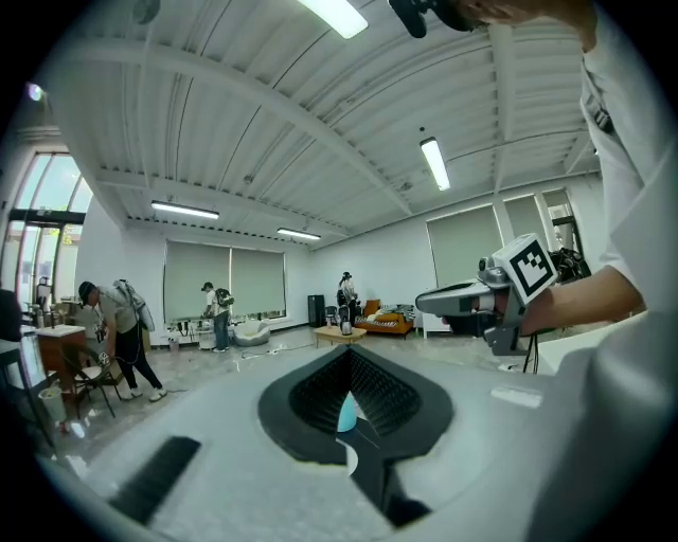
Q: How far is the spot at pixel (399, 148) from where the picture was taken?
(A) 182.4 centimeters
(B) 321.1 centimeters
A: A
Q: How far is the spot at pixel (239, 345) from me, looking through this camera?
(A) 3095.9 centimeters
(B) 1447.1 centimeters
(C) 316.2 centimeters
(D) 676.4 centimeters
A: C
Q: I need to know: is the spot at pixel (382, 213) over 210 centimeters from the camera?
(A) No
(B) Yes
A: B
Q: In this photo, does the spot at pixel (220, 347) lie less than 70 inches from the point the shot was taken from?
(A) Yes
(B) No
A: B
